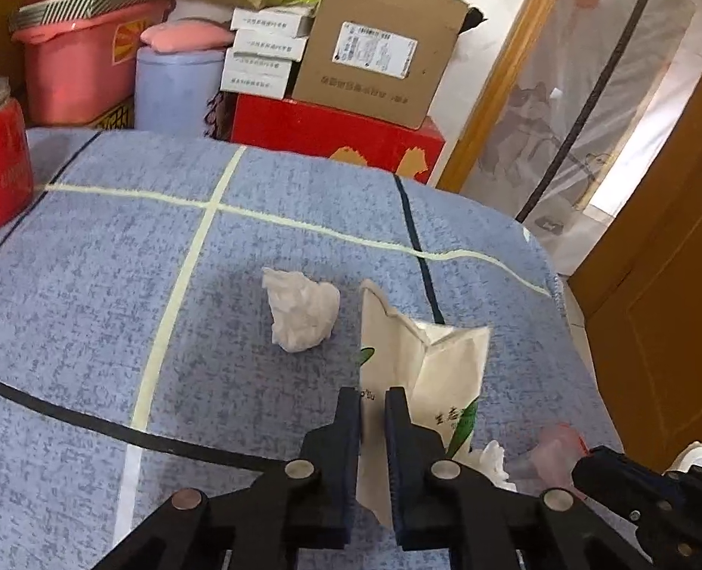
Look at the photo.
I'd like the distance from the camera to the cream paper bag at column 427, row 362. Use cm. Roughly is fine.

15 centimeters from the camera.

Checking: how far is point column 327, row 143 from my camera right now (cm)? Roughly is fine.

Roughly 63 centimeters from the viewpoint.

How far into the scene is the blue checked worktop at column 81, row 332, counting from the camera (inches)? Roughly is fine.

Close to 6 inches.

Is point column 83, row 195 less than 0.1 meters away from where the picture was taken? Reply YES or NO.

NO.

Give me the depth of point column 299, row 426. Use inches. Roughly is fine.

The camera is 6 inches from point column 299, row 426.

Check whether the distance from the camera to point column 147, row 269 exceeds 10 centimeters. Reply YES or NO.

YES.

